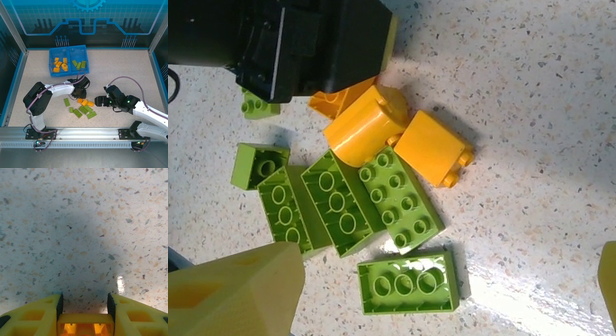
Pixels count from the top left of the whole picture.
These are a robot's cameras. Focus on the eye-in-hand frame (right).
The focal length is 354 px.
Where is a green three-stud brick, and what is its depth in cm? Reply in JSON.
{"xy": [407, 283], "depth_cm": 21.7}
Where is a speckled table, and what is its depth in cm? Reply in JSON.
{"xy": [588, 45], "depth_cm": 19.3}
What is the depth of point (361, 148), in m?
0.217
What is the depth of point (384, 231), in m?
0.227
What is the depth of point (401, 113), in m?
0.217
